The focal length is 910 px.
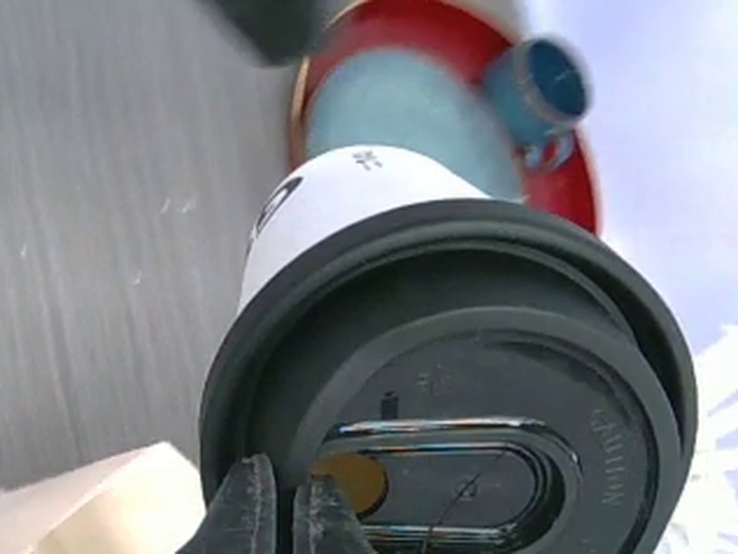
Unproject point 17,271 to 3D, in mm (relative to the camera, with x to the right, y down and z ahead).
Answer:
(-212, -4, 540)

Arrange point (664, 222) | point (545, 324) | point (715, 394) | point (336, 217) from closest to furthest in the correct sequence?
1. point (545, 324)
2. point (336, 217)
3. point (715, 394)
4. point (664, 222)

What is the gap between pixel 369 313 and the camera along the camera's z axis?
140 mm

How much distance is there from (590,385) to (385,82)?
0.596 m

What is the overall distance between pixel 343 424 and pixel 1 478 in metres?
0.420

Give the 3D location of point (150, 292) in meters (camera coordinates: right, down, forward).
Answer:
(-0.142, 0.010, 0.584)

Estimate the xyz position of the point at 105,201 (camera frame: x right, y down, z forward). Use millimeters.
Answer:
(-170, -48, 586)

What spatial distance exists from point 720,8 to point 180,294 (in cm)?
48.3

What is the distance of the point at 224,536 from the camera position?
10.4 centimetres

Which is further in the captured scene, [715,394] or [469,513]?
[715,394]

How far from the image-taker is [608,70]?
84.3 cm

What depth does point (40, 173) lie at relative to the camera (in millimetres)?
567

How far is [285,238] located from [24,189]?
1.367 ft

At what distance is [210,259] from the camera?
0.617 meters

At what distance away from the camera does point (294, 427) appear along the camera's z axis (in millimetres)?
138

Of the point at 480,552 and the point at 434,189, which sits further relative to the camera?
the point at 434,189

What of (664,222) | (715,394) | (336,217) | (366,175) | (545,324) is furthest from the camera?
(664,222)

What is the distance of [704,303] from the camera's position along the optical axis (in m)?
0.777

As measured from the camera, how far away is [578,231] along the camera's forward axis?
15.5cm

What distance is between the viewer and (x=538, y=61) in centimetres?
77.9

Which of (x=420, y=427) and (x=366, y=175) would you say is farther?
(x=366, y=175)

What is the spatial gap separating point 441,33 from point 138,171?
0.307 metres

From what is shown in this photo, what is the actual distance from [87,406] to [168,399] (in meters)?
0.053
